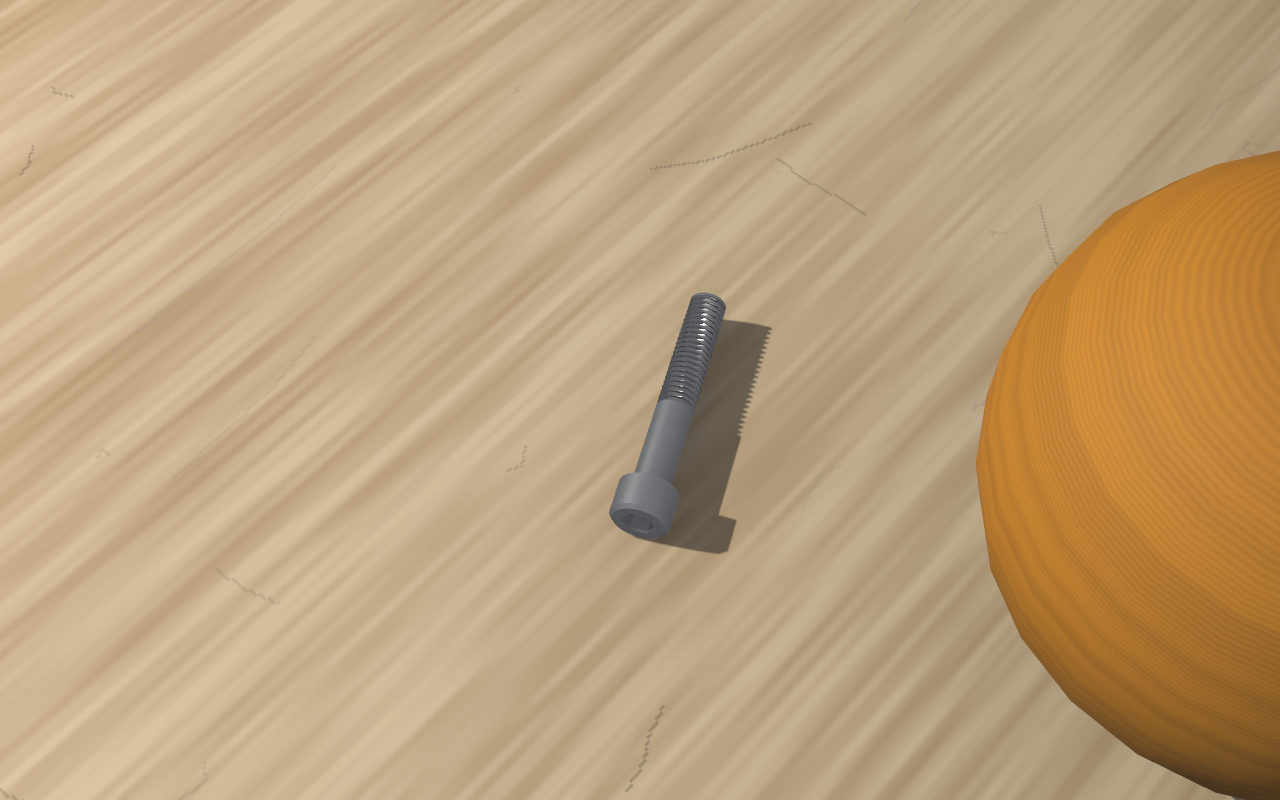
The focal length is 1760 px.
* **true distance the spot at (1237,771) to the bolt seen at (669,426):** 9.5 centimetres
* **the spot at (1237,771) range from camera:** 20.6 centimetres
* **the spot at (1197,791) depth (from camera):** 24.2 centimetres
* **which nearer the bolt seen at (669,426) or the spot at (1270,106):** The bolt seen at (669,426)
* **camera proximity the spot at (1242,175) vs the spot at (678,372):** The spot at (1242,175)
